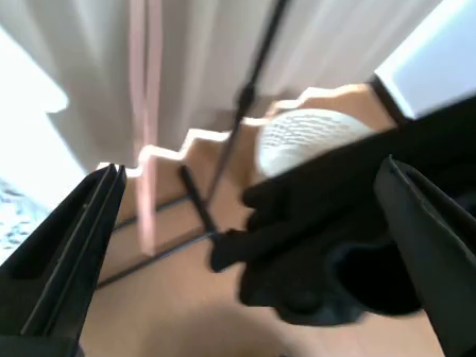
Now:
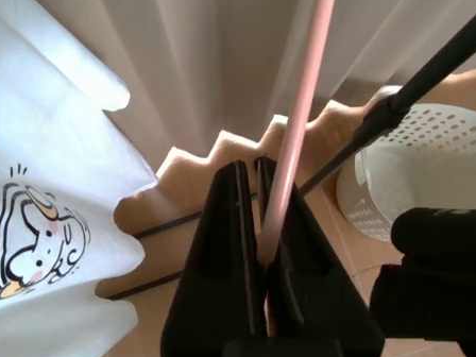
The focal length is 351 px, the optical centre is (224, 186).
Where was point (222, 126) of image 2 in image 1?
[147, 139]
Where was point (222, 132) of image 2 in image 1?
[147, 146]
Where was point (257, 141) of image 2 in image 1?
[177, 151]
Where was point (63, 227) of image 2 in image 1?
[16, 201]
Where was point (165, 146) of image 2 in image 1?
[95, 159]
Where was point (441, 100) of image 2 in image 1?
[327, 111]
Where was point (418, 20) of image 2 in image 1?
[289, 45]
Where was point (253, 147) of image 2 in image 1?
[176, 159]
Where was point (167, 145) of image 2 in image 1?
[96, 158]
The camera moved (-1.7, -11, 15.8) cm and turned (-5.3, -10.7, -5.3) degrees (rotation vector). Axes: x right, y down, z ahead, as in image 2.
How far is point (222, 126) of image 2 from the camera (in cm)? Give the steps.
In image 1: (147, 139)
Lens distortion: small
Without the rotation = (147, 139) rotated by (5.3, 10.7, 5.3) degrees = (219, 103)
Disparity in y = 103 - 126 = -23 px
Pixels from centre = 103 - 186 = -83 px
Depth = (focal length * move down - pixels from centre * move ahead) / disparity = (351 * (-11) - (-83) * 15.8) / (-23) = (-3861 - (-1311.4)) / (-23) = -2549.6 / (-23) = 110.9 cm
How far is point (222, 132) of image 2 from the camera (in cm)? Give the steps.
In image 1: (147, 146)
Lens distortion: small
Without the rotation = (147, 146) rotated by (5.3, 10.7, 5.3) degrees = (219, 110)
Disparity in y = 110 - 132 = -22 px
Pixels from centre = 110 - 186 = -76 px
Depth = (focal length * move down - pixels from centre * move ahead) / disparity = (351 * (-11) - (-76) * 15.8) / (-22) = (-3861 - (-1200.8)) / (-22) = -2660.2 / (-22) = 120.9 cm
